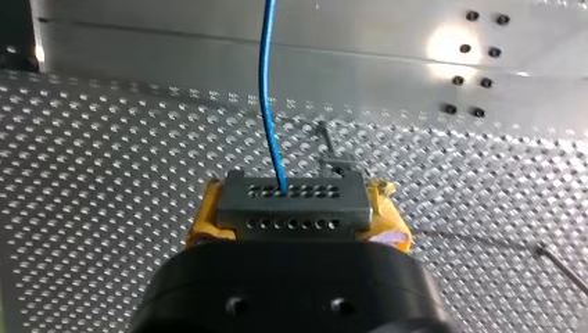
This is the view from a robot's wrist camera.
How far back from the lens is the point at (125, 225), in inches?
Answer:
Somewhere near 19.0 inches.
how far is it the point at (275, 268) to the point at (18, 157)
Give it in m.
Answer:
Around 0.474 meters, point to point.
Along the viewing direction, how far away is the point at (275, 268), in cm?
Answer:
Somewhere near 8.0 centimeters.
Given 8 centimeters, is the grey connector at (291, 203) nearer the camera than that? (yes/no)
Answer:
No
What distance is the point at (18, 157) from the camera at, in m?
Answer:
Close to 0.451 meters.
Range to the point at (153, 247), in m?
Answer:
Depth: 0.495 meters.
